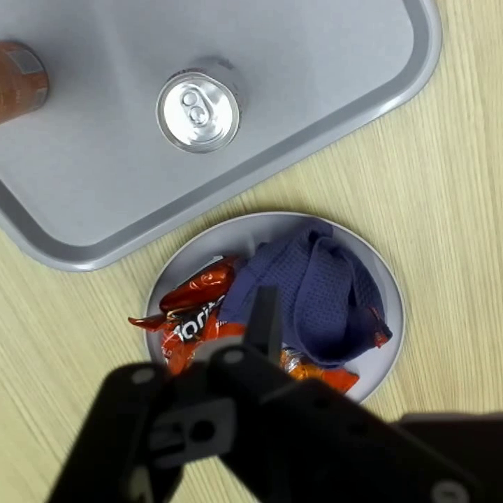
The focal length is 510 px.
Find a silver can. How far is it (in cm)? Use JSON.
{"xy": [199, 112], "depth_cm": 33.9}
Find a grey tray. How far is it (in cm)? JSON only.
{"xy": [94, 175], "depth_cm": 45.2}
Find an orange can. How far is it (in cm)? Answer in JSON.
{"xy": [4, 84], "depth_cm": 34.3}
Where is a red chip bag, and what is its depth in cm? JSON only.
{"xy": [195, 328], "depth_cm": 44.5}
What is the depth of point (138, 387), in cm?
10.2
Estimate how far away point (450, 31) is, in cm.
43.6
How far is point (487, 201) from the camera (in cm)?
50.4
